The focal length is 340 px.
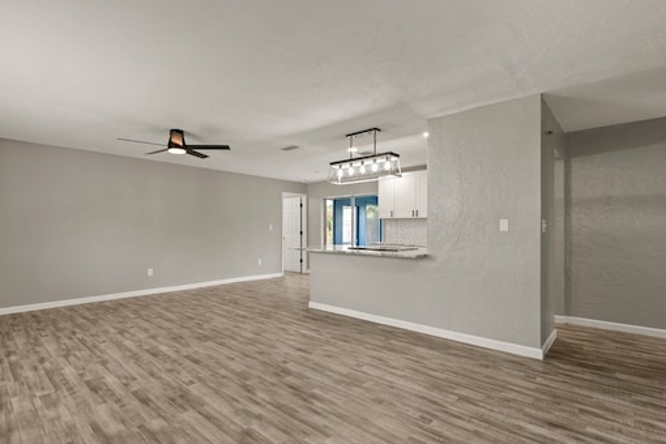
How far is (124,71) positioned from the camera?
280cm

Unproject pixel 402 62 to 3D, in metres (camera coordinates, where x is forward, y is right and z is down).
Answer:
(2.79, 0.54, -1.27)

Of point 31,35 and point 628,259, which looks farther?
point 628,259

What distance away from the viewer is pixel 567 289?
4.76 m

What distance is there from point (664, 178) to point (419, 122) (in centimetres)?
287

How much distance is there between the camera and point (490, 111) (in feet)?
12.3

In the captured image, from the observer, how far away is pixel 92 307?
5068mm

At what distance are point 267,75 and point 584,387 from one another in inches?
144

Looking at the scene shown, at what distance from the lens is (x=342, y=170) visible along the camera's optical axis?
495 cm

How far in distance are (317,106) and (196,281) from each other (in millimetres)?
5005

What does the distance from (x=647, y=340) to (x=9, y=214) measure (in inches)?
334

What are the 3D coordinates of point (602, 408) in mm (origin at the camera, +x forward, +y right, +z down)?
(2460, 1872, 1306)

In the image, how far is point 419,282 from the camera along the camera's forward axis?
417 centimetres

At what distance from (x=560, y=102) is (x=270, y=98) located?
3003mm

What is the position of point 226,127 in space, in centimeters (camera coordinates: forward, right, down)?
(442, -142, -125)

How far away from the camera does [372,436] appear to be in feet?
6.59

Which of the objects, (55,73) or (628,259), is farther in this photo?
(628,259)

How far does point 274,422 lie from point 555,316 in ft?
14.1

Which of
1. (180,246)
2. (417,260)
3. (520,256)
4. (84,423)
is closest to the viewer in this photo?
(84,423)

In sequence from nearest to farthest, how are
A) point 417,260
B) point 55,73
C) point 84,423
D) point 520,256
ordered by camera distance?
point 84,423 < point 55,73 < point 520,256 < point 417,260

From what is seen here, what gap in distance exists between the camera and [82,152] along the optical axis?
5460 millimetres

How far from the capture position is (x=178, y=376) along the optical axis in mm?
2747
